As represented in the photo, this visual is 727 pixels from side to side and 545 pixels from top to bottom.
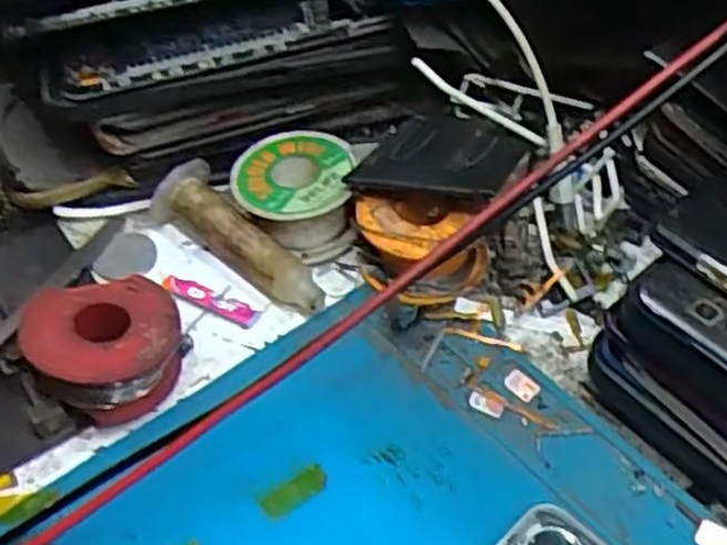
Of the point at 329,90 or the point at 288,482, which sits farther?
the point at 329,90

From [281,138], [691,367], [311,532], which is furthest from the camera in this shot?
[281,138]

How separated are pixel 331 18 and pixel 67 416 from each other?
0.21m

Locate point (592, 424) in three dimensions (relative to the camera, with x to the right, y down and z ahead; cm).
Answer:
(8.4, 5.6, 30.5)

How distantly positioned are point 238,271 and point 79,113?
0.10 metres

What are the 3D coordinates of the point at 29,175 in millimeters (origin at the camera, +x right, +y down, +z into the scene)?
(-145, -42, 368)

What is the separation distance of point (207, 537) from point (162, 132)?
178mm

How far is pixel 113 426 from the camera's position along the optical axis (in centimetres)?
30.6

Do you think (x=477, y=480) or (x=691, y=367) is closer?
(x=691, y=367)

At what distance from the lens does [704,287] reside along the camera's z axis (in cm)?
25.6

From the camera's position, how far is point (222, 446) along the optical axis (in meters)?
0.30

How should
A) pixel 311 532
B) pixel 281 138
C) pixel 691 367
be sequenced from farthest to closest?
pixel 281 138
pixel 311 532
pixel 691 367

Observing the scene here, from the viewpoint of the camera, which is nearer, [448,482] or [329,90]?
[448,482]

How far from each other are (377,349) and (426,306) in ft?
0.09

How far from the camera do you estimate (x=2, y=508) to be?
0.936ft

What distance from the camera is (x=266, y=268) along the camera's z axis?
34.2 centimetres

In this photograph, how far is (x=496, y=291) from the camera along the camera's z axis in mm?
351

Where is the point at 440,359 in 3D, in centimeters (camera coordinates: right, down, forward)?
(3.0, 3.4, 32.5)

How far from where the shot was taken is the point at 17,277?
35.5 cm

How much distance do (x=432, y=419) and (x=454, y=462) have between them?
0.02 metres

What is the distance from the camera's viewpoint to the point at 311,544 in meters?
0.28

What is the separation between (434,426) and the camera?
1.000 ft

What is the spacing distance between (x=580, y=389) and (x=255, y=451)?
124 mm
